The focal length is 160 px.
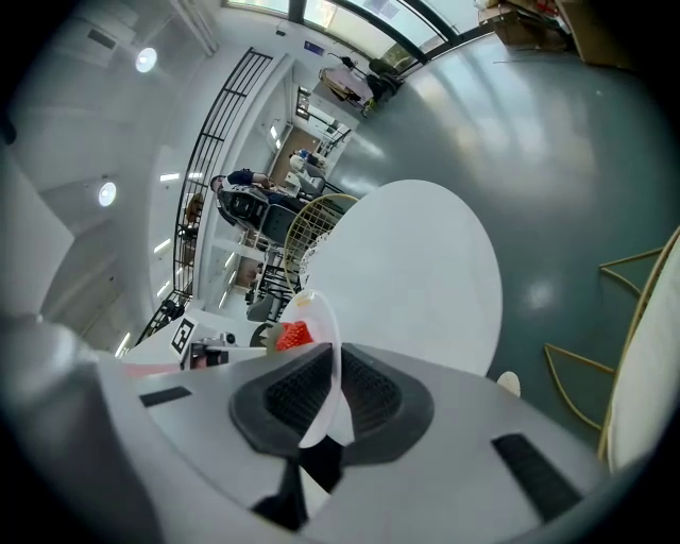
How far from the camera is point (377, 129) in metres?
2.255

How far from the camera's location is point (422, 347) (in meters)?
0.136

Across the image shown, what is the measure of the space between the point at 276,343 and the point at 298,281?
67.8cm

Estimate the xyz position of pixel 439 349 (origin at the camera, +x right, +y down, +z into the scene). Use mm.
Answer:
(89, 72, 122)

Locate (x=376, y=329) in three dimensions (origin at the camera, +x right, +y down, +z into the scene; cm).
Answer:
(4.8, 8.0, 19.9)

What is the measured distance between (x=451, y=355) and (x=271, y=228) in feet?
4.769

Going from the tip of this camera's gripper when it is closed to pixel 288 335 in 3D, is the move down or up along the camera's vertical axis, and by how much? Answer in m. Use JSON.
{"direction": "down", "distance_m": 0.023}

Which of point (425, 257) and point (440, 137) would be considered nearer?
point (425, 257)

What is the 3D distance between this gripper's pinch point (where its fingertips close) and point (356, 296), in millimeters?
162

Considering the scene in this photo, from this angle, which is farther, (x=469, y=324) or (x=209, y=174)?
(x=209, y=174)

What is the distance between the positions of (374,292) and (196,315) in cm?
424.4

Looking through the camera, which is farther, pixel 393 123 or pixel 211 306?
pixel 211 306

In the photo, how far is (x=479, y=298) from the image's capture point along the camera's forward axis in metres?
0.107

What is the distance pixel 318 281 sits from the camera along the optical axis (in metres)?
0.435

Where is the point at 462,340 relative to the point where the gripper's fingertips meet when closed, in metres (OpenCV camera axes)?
(0.108, 0.006, 0.000)

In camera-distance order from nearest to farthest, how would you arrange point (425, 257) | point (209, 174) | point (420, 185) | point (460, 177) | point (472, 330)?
point (472, 330) → point (425, 257) → point (420, 185) → point (460, 177) → point (209, 174)

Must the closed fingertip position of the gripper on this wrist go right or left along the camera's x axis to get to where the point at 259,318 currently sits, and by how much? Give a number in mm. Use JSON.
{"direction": "left", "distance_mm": 1050}

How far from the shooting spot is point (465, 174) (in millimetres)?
763

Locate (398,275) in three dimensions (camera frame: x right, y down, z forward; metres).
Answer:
(0.076, 0.009, 0.199)

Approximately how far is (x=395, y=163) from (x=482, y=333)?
1.904 m

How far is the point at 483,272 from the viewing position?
0.359 ft

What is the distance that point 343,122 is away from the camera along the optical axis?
3917mm

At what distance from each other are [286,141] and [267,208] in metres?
6.679

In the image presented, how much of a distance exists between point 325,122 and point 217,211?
17.237 feet

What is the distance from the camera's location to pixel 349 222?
1.269ft

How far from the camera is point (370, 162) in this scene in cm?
205.2

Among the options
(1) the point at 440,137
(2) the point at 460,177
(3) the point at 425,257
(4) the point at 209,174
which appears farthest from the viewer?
(4) the point at 209,174
